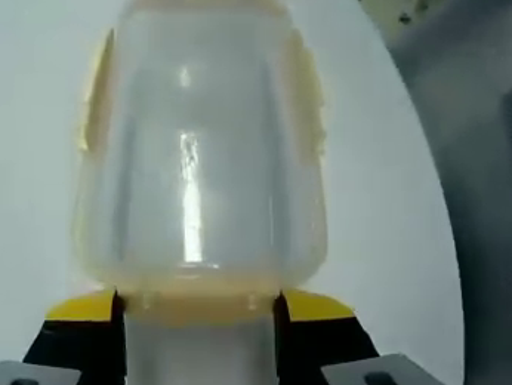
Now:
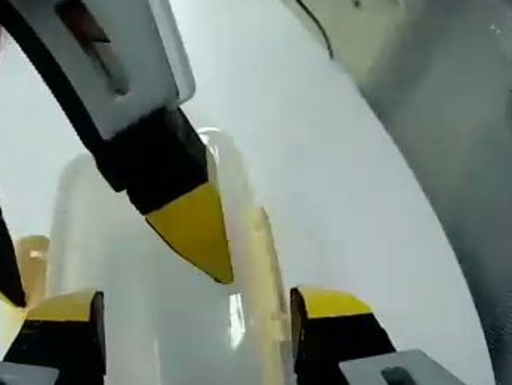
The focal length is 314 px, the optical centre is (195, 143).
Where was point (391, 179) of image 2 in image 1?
[404, 131]
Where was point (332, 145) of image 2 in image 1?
[359, 87]
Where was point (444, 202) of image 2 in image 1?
[439, 168]
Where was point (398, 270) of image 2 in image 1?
[402, 209]
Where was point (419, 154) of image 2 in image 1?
[425, 121]
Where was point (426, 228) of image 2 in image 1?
[426, 182]
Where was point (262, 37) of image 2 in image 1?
out of view
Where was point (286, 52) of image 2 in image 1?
out of view
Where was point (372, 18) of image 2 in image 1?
out of view
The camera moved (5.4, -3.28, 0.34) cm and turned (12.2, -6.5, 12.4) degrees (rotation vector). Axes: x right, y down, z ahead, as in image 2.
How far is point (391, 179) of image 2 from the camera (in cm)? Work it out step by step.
Same point in image 1: (404, 131)
Lens distortion: too large to triangulate
Estimated depth ≈ 20.3 cm
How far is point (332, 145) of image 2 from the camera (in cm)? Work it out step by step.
Same point in image 1: (359, 87)
Lens distortion: too large to triangulate
Estimated depth ≈ 23.3 cm
